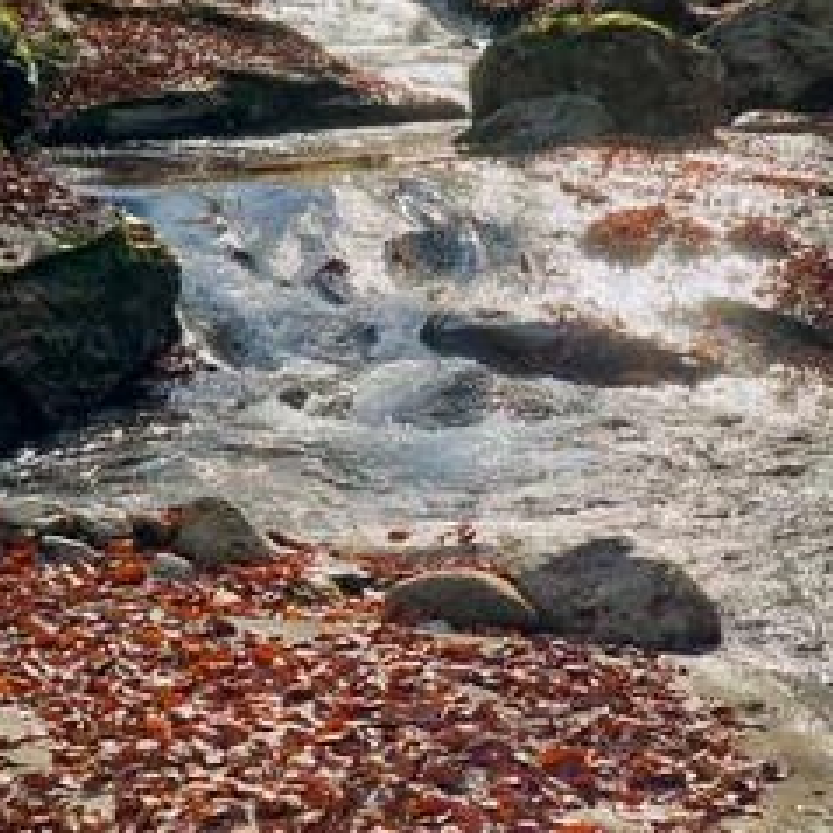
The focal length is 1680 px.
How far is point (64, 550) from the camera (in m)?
10.145
